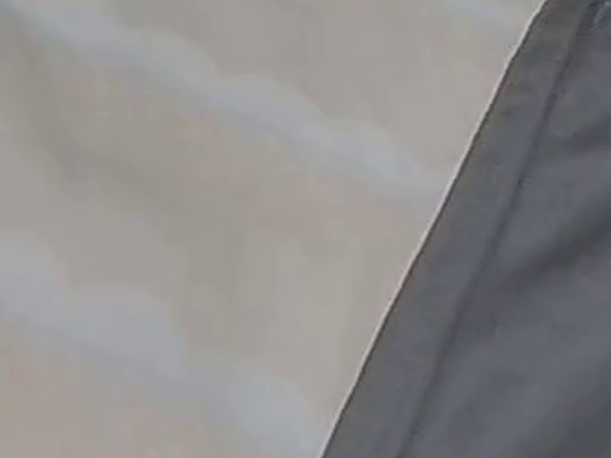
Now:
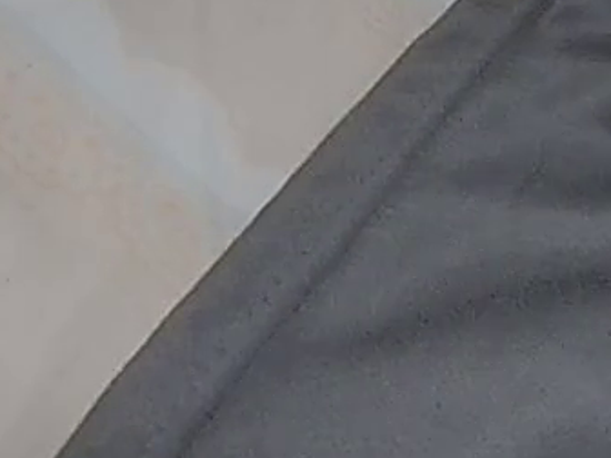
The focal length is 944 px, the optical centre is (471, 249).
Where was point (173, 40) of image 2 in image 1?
[351, 103]
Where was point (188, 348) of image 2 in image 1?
[432, 286]
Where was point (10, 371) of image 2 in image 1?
[323, 327]
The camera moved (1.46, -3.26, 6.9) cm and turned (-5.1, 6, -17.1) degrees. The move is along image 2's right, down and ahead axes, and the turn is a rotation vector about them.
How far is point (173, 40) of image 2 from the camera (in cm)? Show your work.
In image 1: (351, 103)
Lens distortion: too large to triangulate
Depth ≈ 16.8 cm
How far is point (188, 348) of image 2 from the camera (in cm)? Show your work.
In image 1: (432, 286)
Lens distortion: too large to triangulate
Depth ≈ 14.6 cm
